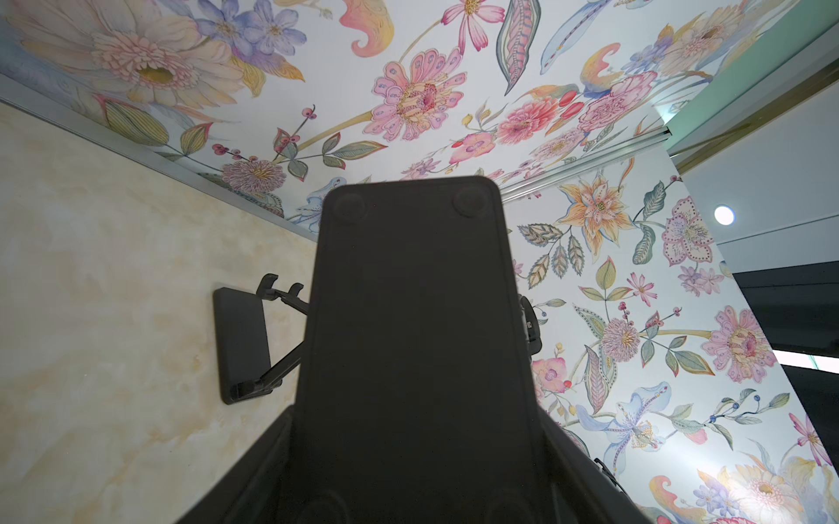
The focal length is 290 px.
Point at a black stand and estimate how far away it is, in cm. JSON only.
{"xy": [246, 380], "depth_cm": 31.6}
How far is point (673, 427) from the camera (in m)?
0.724
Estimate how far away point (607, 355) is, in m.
0.769
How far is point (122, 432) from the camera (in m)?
0.203
